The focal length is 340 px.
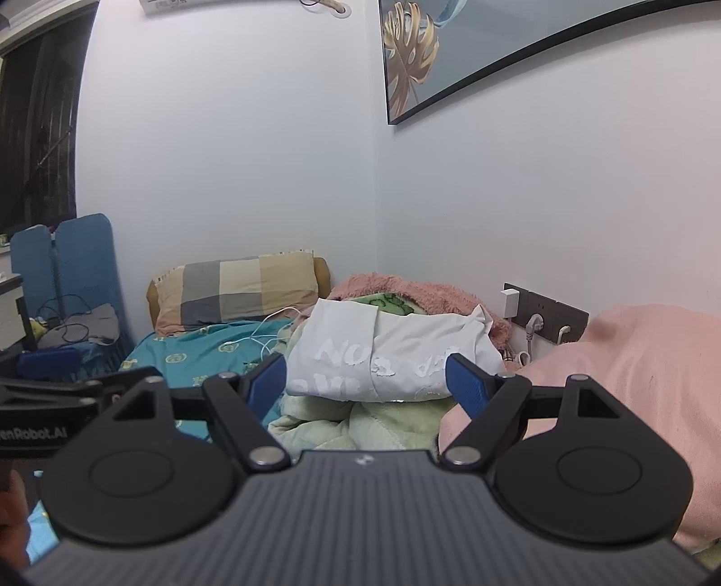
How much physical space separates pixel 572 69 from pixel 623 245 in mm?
338

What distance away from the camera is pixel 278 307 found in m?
1.272

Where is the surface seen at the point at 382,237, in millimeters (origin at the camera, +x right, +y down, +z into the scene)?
(74, -197, 1537)

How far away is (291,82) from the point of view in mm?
1377

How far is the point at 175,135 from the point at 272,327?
1.010 metres

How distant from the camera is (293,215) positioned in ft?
4.902

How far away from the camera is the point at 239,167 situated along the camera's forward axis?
4.569 ft

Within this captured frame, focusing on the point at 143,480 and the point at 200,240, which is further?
the point at 200,240

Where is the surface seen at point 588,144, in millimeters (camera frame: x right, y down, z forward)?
(388, -238, 459)

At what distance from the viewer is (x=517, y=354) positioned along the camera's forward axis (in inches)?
25.48

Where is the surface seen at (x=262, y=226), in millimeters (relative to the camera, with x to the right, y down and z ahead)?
(-476, -244, 1462)

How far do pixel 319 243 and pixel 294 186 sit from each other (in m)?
0.290

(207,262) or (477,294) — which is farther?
(207,262)

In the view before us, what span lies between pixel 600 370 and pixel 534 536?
321mm

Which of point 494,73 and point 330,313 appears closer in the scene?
point 330,313

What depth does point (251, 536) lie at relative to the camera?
36 mm

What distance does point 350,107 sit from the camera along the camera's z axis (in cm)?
147.4

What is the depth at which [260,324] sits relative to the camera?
3.857ft

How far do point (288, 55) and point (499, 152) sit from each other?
1.236 meters

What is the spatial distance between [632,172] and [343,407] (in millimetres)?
588

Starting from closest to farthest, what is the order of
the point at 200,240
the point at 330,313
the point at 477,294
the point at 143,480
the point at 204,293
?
the point at 143,480, the point at 330,313, the point at 477,294, the point at 204,293, the point at 200,240

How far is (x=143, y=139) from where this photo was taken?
1230mm

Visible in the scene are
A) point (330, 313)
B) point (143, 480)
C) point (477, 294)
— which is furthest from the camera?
point (477, 294)
